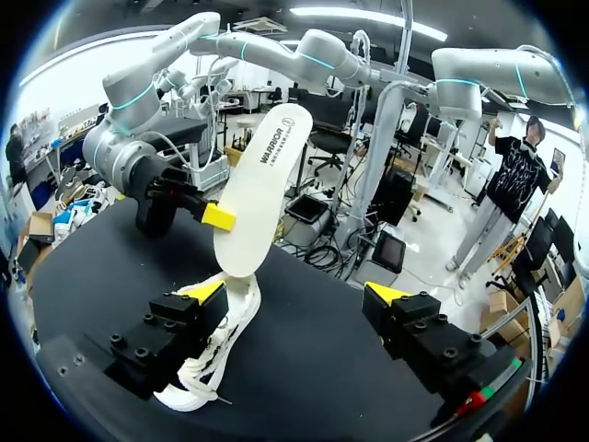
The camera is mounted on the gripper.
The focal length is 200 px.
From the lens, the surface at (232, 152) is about 220 cm away.
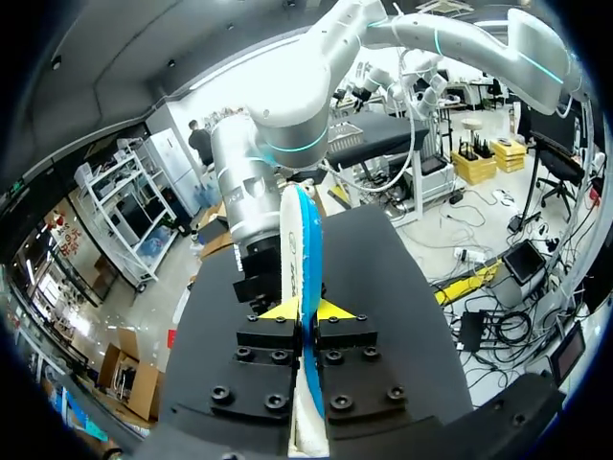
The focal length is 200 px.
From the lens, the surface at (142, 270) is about 227 cm away.
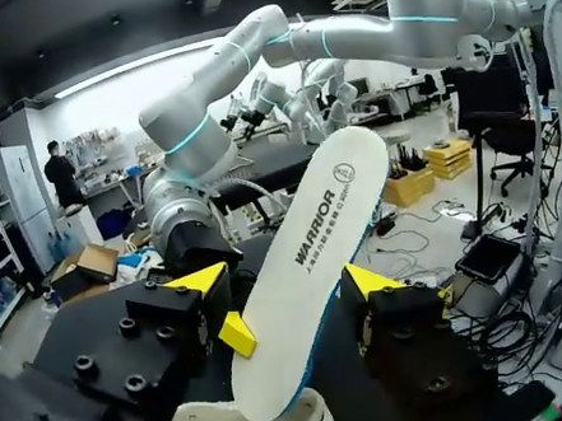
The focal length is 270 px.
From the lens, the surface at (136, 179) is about 389 cm away.
